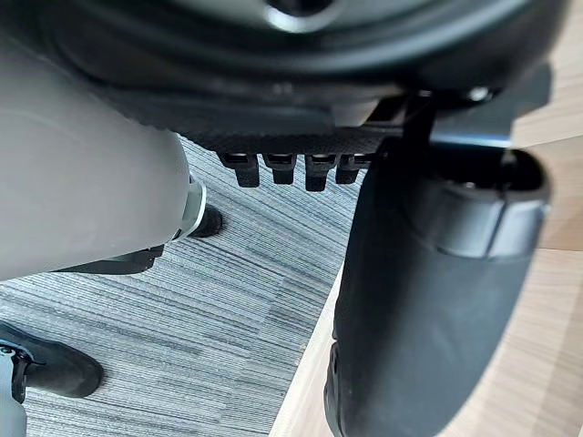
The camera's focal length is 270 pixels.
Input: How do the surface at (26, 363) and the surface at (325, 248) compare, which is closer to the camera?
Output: surface at (26, 363)
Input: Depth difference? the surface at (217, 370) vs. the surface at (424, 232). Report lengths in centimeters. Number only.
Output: 48.1
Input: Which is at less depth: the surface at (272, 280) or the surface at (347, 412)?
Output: surface at (347, 412)
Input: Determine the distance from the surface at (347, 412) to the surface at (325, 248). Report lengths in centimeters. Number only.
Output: 54.1
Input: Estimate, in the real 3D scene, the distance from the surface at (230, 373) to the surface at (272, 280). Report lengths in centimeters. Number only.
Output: 19.7
